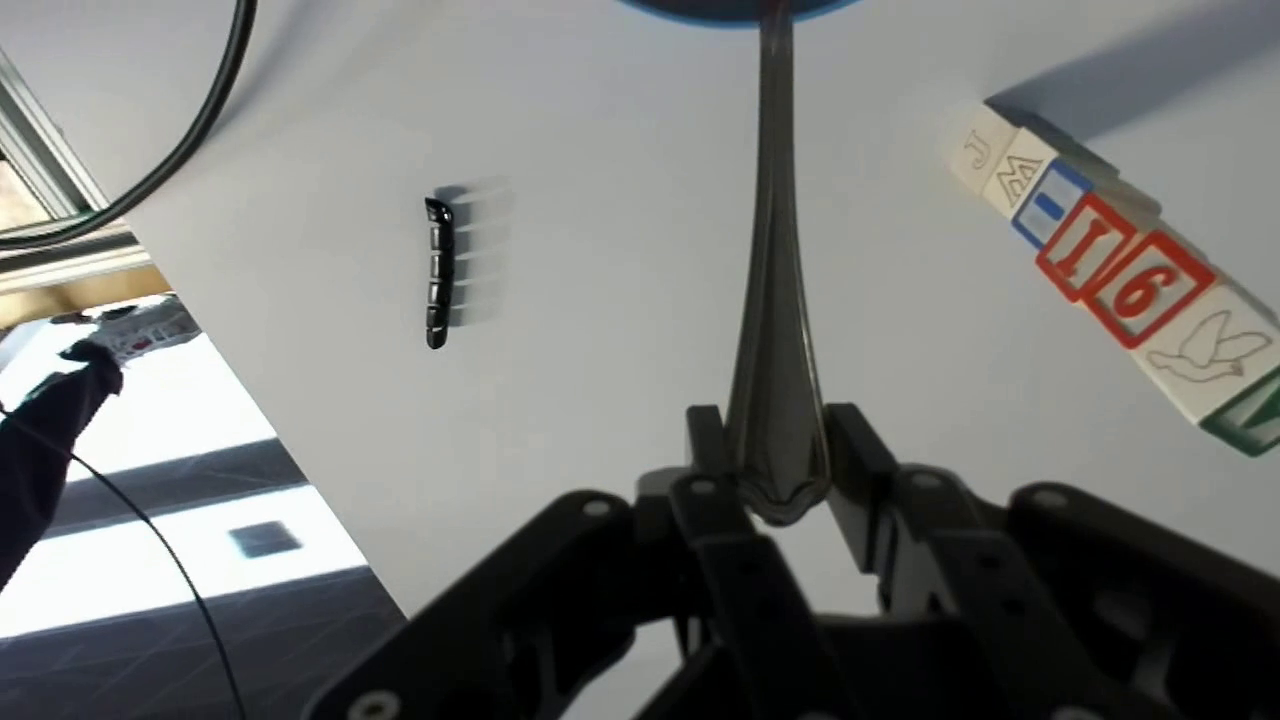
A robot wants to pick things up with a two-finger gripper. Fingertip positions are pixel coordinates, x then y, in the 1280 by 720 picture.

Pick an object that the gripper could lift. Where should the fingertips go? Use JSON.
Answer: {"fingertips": [[406, 270], [478, 276]]}

